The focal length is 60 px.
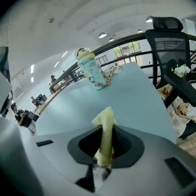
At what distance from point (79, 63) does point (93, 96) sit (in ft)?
0.521

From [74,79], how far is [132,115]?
128.3 centimetres

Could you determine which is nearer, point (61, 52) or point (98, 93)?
point (98, 93)

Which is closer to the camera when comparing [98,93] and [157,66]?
[98,93]

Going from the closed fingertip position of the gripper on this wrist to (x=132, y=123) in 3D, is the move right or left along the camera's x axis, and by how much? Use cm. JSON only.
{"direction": "right", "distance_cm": 6.4}

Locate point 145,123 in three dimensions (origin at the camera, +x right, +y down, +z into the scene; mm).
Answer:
(99, 57, 92)

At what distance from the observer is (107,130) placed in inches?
3.54

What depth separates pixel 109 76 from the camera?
1.201 ft

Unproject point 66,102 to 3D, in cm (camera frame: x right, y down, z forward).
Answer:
(-22.5, 3.2, 39.6)

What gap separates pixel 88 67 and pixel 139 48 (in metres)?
6.412

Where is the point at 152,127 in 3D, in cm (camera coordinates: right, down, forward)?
(10.8, 6.2, 7.8)

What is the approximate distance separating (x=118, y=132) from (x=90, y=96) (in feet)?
0.772

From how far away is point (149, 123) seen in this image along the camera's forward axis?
0.087 metres

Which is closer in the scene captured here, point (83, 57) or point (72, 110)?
point (83, 57)

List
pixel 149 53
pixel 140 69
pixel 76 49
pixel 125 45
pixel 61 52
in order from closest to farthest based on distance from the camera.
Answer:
pixel 76 49 < pixel 140 69 < pixel 149 53 < pixel 61 52 < pixel 125 45

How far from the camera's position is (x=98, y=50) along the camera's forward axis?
0.618 m

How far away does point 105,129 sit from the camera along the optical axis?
3.59 inches

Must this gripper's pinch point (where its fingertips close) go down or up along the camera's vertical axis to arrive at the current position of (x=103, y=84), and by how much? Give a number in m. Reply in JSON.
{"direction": "up", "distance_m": 0.115}

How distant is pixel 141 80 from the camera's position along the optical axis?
191 millimetres

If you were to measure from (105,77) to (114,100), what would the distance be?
20.5 cm

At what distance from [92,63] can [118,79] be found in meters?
0.159

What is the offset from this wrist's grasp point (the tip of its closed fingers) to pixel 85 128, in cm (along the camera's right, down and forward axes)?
(-5.1, 4.5, 5.5)

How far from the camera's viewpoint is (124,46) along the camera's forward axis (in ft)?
12.355

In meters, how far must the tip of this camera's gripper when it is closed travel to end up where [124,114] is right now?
0.065

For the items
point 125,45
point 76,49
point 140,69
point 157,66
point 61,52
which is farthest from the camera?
point 125,45

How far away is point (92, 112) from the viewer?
20.2cm

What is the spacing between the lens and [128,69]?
1.078ft
